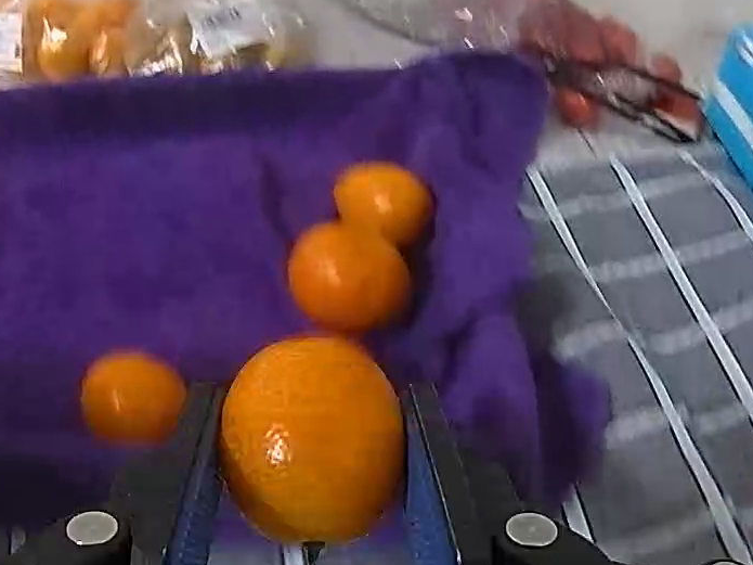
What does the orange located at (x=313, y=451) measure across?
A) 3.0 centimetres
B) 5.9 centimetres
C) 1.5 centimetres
A) 3.0 centimetres

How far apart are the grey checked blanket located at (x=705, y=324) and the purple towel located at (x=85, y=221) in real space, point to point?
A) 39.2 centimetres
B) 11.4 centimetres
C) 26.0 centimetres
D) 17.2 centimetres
C) 26.0 centimetres

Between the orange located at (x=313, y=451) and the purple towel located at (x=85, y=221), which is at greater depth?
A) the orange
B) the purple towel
B) the purple towel

